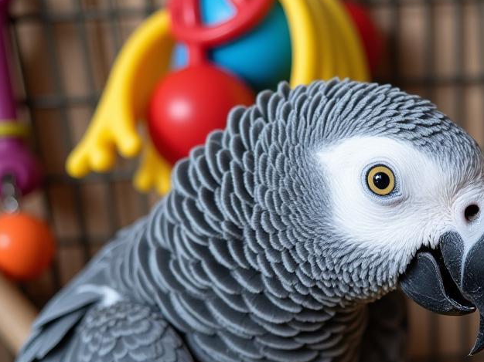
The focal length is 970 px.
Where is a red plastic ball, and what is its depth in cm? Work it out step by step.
Pixel: (192, 108)
Edges: (151, 140), (233, 76)
Size in the image = √((233 − 151)² + (140 − 76)²) = 104 px
Real size ≈ 3.7 cm
Distance from the camera = focal length × real size / size in the image = 970 × 3.7 / 104 = 34.5 cm
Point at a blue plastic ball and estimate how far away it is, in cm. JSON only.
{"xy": [250, 47], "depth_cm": 35.5}
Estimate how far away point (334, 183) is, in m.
0.284
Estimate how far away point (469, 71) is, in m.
0.432
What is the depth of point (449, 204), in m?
0.276
